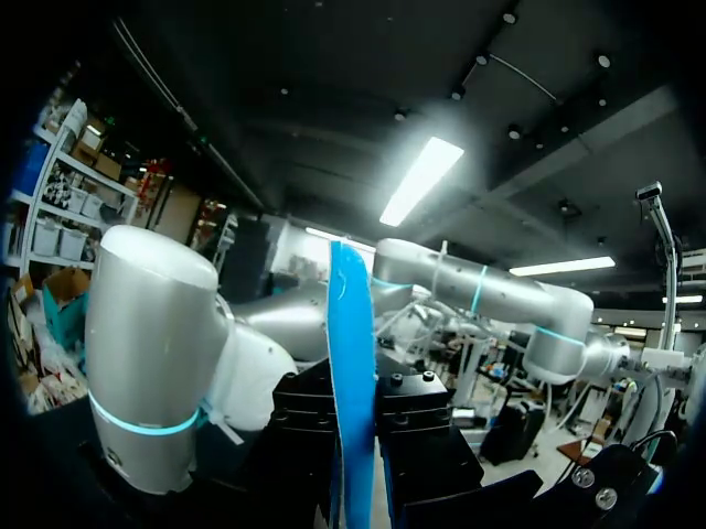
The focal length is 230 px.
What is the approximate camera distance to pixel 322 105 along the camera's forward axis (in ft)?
6.689

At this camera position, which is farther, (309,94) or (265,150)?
(265,150)

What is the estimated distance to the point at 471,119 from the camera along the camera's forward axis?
1667mm

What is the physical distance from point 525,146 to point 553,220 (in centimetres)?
146.1

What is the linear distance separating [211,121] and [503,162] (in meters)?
3.815

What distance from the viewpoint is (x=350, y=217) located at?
4.575m

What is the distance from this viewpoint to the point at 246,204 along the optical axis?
4.269 m

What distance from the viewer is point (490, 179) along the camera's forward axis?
7.602 feet

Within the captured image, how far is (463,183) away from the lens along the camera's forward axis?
8.579 ft

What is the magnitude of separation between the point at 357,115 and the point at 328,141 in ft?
2.129

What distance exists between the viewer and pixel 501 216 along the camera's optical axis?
2.882 m

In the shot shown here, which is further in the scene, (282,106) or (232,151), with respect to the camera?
(232,151)

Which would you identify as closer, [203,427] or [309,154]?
[203,427]

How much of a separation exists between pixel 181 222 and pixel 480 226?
4.983 meters

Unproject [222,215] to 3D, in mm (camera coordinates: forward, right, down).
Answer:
(3514, -2419, -987)

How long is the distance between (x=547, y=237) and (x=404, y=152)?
8.651ft

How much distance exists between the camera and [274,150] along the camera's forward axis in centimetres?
302.5

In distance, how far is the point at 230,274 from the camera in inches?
65.33

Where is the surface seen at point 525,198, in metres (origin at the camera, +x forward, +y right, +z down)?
(2.336, 2.129, -0.932)

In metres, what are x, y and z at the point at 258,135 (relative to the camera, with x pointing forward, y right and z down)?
(2.701, -1.448, -1.959)

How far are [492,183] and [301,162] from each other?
270.3 cm

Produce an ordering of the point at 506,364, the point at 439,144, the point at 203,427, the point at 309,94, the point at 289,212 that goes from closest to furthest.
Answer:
the point at 203,427, the point at 439,144, the point at 506,364, the point at 309,94, the point at 289,212

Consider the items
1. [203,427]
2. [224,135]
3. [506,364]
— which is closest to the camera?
[203,427]
